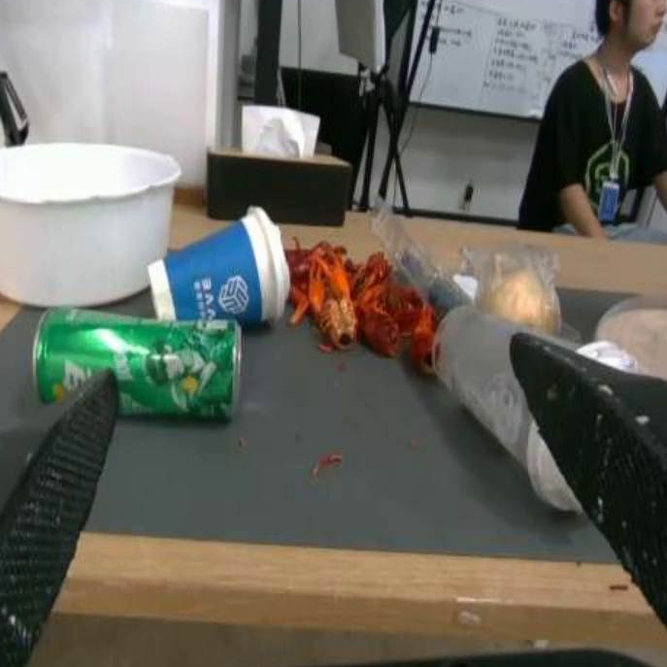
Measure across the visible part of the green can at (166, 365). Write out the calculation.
Real span ≈ 14.1 cm
Edges: (33, 356), (239, 371)
Apparent span = √((239 - 33)² + (371 - 356)²) = 207 px
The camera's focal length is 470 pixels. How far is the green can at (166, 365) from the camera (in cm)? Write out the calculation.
Distance = focal length · real span / apparent span = 470 · 14.1 / 207 = 32.0 cm
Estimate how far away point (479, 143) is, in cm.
277.2
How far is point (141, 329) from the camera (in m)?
0.33
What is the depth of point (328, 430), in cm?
35.9
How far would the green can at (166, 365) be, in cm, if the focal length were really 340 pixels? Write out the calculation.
Distance = focal length · real span / apparent span = 340 · 14.1 / 207 = 23.2 cm
